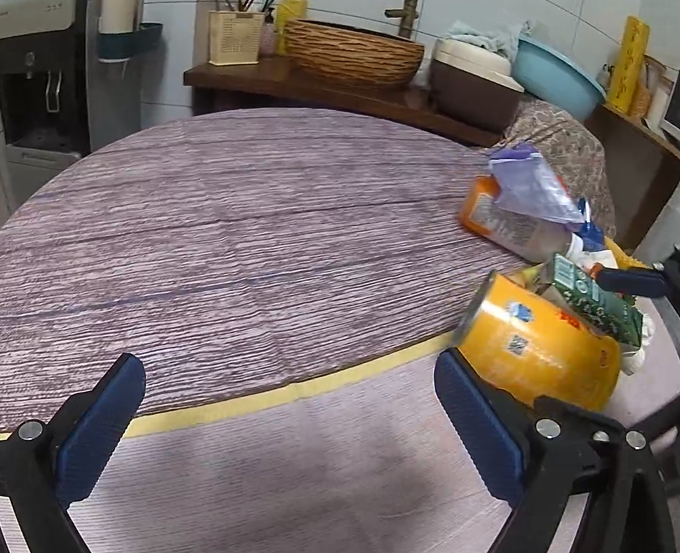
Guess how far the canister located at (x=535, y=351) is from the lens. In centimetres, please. 19.2
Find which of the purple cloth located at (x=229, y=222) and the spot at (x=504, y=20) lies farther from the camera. spot at (x=504, y=20)
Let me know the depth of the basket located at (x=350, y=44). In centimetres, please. 70.0
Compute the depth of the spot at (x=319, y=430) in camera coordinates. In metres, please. 0.189
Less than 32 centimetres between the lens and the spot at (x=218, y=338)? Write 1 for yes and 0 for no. 1
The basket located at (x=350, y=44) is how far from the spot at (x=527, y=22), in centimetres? 55.1
